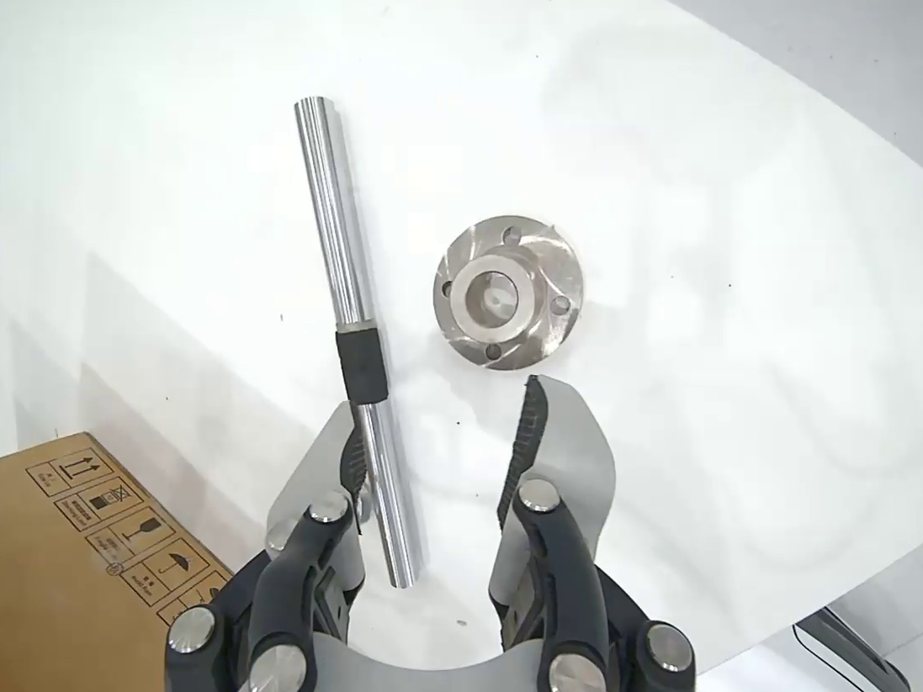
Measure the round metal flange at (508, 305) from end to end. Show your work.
Physical size ~ 5.5 cm
Edges: (508, 216), (508, 369)
Size in the image = 369 - 216 = 153 px
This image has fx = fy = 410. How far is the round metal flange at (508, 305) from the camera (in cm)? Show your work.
Distance from the camera = focal length * physical size / size in the image = 410 * 5.5 / 153 = 14.7 cm
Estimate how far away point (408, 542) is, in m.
0.201
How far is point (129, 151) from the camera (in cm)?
21.8
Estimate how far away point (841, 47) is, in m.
0.096
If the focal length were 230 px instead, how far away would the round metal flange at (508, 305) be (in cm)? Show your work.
Distance from the camera = focal length * physical size / size in the image = 230 * 5.5 / 153 = 8.3 cm
